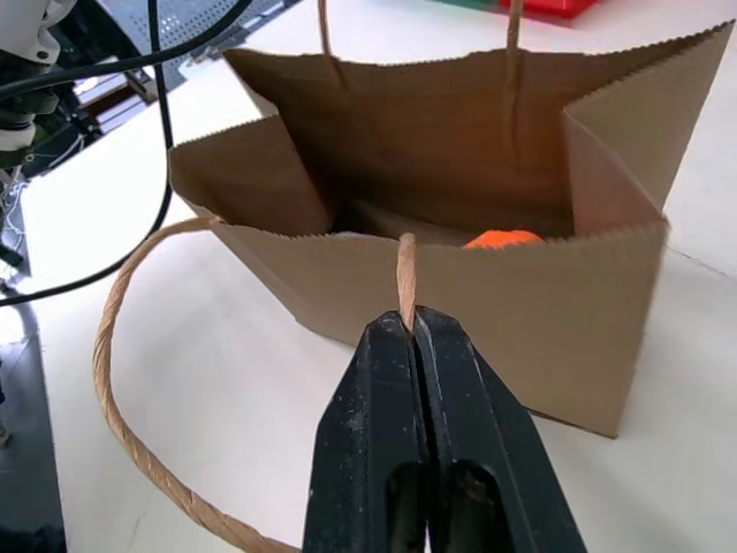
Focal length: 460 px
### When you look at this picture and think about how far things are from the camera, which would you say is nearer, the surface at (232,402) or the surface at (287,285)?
The surface at (287,285).

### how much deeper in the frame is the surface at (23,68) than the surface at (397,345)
Approx. 17.3 centimetres.

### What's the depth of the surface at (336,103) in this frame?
Approx. 25.9 centimetres.

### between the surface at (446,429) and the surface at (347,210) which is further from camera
The surface at (347,210).

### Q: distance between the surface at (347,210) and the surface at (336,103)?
Approx. 9.1 centimetres.

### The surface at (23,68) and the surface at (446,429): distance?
Approx. 30.6 centimetres.

